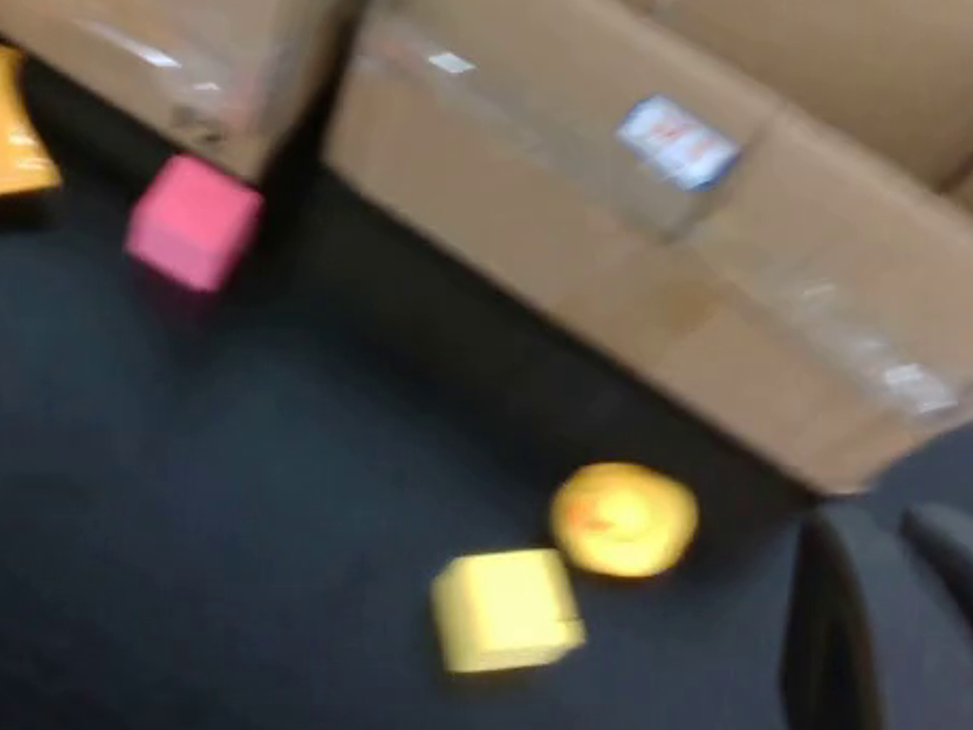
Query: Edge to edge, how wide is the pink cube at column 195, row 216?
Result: approximately 47 mm
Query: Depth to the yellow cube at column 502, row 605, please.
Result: approximately 477 mm
